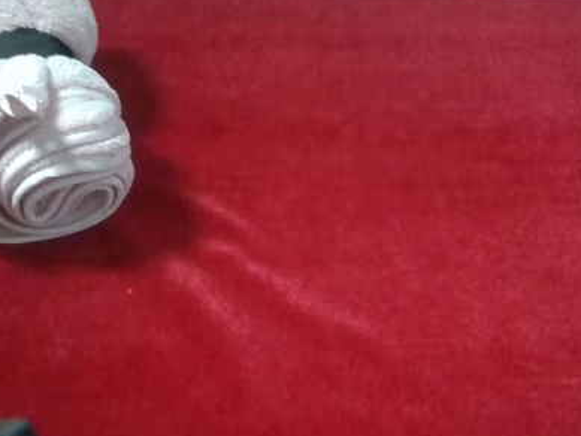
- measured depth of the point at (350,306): 468 millimeters.
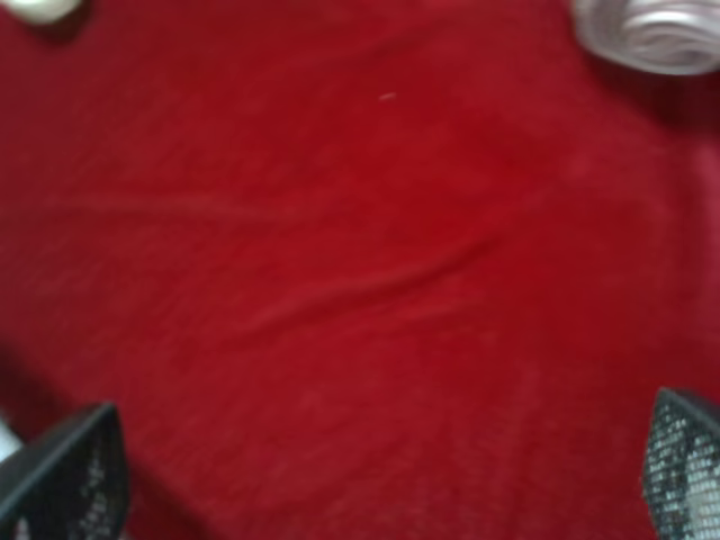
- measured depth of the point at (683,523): 101 millimeters.
